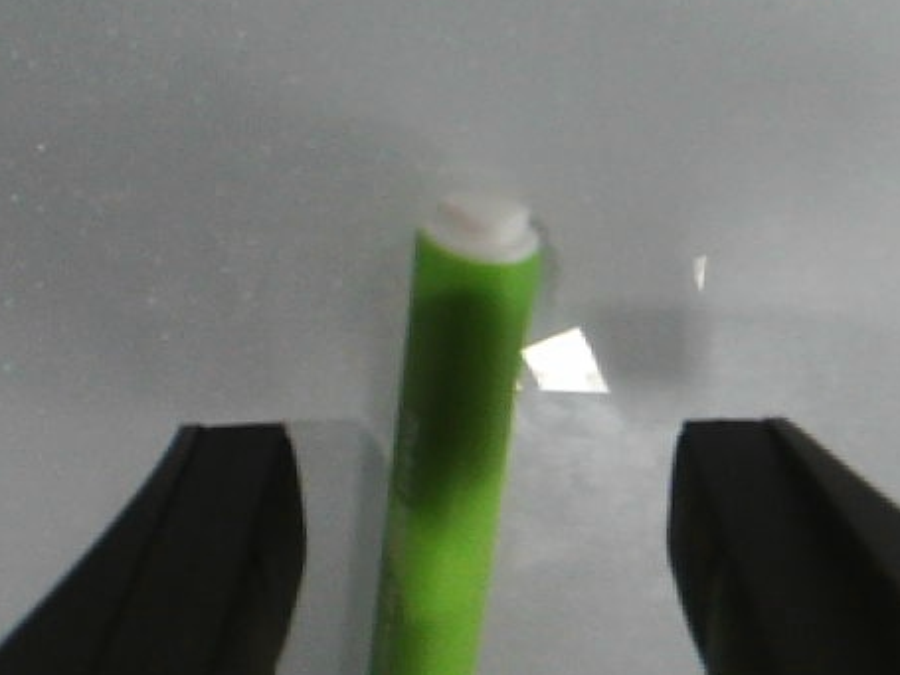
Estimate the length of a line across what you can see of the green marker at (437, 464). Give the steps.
Real size ≈ 1.5 cm
Opposite edges: (394, 460), (502, 472)
Size in pixels = √((502 - 394)² + (472 - 460)²) = 109 px
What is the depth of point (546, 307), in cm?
13.6
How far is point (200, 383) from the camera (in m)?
0.137
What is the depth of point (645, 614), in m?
0.153
